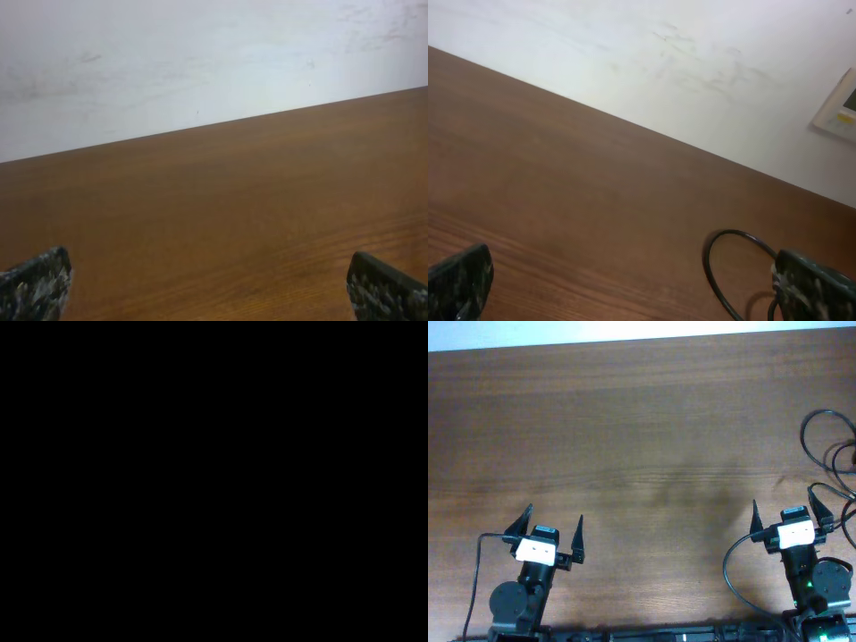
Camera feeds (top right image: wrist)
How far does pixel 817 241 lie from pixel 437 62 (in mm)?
763

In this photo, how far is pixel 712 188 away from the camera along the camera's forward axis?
0.515m

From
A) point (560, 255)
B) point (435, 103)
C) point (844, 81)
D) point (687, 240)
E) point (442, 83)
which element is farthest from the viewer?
point (844, 81)

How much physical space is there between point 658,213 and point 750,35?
374 millimetres

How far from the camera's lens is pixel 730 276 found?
0.349m

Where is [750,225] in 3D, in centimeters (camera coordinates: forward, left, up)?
(46.2, -17.2, -10.3)

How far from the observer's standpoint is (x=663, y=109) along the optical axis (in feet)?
1.999

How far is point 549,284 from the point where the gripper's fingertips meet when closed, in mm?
197

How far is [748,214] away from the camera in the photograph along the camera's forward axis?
0.487 metres

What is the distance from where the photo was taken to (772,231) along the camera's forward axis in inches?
18.58

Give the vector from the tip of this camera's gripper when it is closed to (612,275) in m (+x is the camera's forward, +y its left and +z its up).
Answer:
(0.195, 0.027, -0.081)

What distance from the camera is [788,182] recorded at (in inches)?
26.30

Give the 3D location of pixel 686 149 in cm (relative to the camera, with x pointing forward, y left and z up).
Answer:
(61.7, -9.5, 2.4)

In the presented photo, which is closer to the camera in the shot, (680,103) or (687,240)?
(687,240)

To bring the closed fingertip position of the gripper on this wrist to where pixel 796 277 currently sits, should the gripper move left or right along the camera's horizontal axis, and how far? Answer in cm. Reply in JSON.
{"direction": "right", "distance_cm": 4.7}

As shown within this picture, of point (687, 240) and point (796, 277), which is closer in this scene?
point (796, 277)

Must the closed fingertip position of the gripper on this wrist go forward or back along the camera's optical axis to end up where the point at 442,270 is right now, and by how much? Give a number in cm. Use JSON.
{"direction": "back", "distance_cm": 2.3}

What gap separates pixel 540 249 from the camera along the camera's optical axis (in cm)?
28.4

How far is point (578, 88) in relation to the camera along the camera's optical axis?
0.601m

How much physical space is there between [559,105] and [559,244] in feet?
1.129

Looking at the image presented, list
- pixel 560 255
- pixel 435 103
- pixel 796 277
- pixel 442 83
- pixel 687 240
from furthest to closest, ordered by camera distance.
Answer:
pixel 442 83 > pixel 435 103 > pixel 687 240 > pixel 560 255 > pixel 796 277

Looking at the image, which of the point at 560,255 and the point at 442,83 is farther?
the point at 442,83

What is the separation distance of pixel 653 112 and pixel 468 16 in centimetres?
40.8

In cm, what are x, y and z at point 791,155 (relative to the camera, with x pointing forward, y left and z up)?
(63.6, -32.5, 1.1)

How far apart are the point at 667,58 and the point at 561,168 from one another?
1.008 feet

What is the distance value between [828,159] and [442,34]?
0.847m

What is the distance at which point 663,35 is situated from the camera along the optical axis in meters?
0.542
